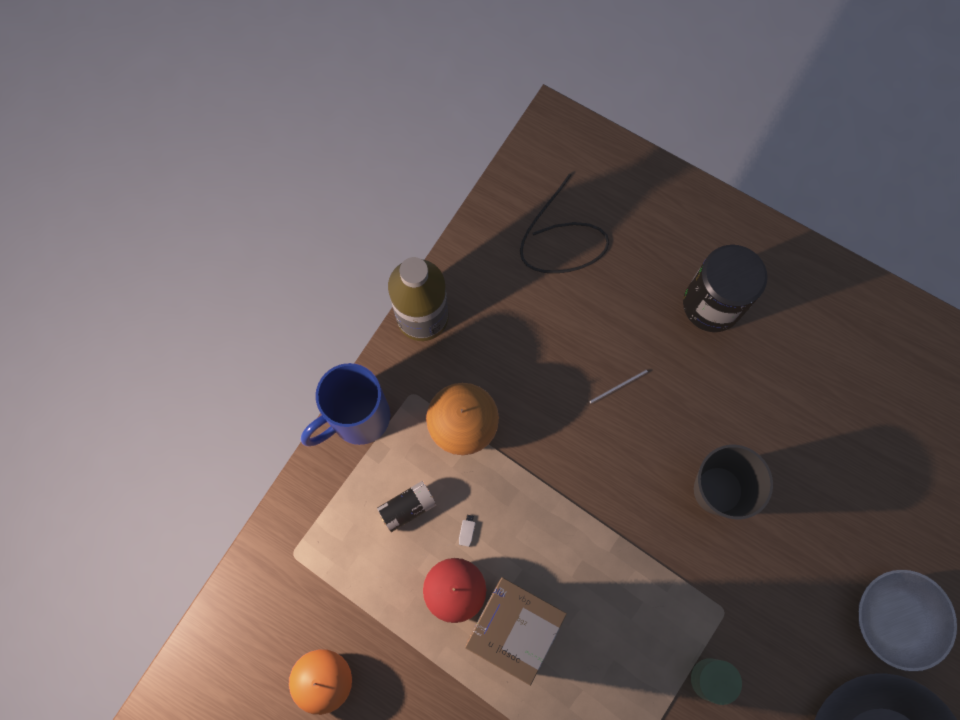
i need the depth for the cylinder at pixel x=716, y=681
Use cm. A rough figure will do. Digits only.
99
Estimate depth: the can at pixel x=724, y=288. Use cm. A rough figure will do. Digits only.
104
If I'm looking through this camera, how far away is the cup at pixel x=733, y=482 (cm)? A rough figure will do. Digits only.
109
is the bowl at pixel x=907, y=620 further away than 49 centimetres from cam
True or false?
true
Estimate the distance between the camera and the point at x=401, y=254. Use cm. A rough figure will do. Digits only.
181
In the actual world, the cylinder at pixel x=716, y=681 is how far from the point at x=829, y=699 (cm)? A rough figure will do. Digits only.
13
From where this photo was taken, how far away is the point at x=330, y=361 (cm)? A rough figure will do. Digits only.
176
